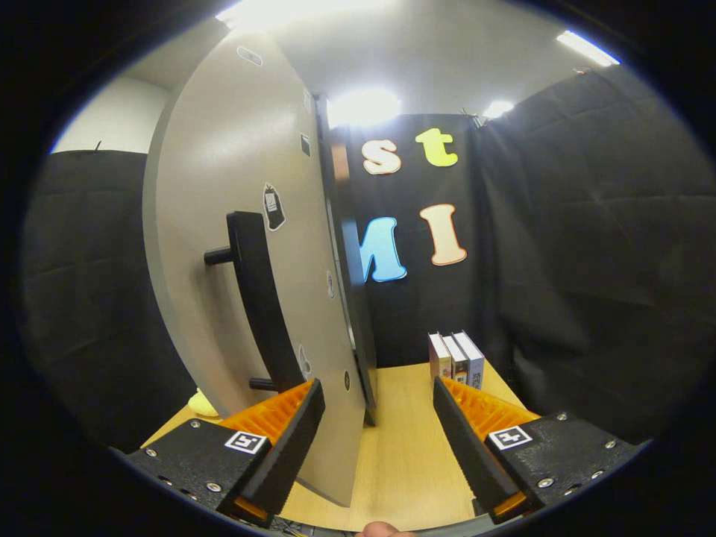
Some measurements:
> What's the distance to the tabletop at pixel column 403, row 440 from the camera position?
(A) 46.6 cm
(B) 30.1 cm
A
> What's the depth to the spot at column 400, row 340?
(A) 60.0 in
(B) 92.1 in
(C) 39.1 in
C
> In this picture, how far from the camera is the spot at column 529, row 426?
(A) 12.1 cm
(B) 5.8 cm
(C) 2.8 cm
B
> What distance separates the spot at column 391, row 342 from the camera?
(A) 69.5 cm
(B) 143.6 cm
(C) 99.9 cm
C
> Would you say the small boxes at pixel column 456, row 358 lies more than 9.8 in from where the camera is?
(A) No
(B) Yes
B
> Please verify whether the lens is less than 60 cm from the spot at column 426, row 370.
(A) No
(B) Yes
A
